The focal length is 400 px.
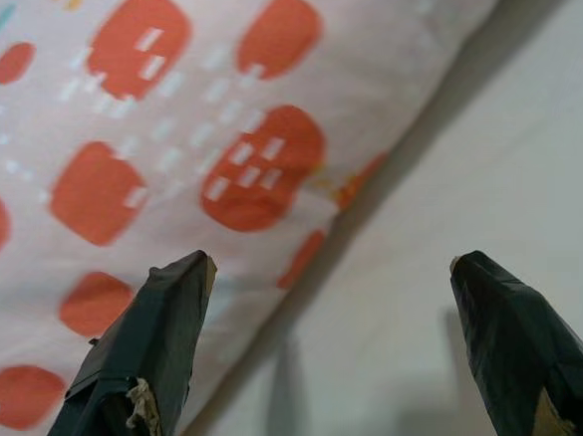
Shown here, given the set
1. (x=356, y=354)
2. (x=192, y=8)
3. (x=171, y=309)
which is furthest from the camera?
(x=356, y=354)

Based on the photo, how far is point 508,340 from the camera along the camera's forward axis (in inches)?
3.08

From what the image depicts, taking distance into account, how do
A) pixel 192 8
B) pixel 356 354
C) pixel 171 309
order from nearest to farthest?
pixel 171 309
pixel 192 8
pixel 356 354

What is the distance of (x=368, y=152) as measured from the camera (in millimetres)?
177

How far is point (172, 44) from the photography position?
13.0 cm

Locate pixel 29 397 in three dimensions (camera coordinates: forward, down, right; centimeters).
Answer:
(13.7, 6.0, -8.8)

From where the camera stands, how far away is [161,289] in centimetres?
8.2

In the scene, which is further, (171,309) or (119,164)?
(119,164)

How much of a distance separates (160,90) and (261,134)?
1.40 inches

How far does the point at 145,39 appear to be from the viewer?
0.130 metres

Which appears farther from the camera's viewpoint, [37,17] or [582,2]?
[582,2]

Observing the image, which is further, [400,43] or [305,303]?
[305,303]

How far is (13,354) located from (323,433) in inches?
4.57

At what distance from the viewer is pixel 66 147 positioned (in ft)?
0.432

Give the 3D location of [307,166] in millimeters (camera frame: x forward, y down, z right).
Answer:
(158, -20, 6)

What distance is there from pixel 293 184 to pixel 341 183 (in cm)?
2.8

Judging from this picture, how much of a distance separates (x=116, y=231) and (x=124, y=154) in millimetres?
26

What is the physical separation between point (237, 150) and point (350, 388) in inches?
4.08

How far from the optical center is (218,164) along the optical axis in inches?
5.53

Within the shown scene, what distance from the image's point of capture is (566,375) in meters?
0.064

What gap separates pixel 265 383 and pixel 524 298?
5.40 inches

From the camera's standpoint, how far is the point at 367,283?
0.584 ft

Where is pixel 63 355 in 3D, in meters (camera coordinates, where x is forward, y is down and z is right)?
(0.138, 0.047, -0.077)
